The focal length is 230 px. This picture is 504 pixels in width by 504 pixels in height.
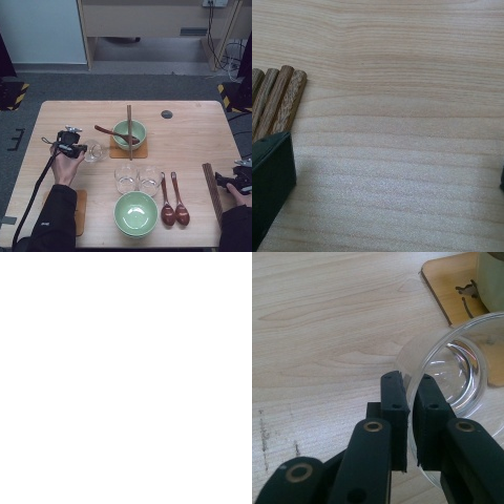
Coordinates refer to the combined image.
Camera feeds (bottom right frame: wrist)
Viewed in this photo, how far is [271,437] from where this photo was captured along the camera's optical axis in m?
0.160

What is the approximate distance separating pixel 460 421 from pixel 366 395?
0.104 m

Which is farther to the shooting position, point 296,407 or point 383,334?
point 383,334

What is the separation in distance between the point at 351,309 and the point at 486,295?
0.113 m

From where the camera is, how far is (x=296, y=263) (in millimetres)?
220

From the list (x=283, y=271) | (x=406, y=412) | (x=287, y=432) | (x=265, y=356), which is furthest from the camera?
(x=283, y=271)

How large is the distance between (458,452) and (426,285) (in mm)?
190

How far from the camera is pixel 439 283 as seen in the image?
21.4 cm

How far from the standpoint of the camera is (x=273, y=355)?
0.183m

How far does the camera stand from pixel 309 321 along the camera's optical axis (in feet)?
0.644

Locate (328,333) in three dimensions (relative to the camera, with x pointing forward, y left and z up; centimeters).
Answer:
(19.3, 4.2, 3.8)

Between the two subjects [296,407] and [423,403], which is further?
[296,407]

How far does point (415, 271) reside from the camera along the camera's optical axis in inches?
8.79

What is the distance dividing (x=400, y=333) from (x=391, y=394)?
115 mm

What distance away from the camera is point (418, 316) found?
0.666 feet

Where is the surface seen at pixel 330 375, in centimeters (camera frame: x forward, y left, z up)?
(17.9, 3.7, 0.2)

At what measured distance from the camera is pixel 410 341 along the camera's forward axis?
0.628 feet

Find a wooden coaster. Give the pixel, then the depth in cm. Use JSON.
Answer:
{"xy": [449, 285], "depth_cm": 21.3}
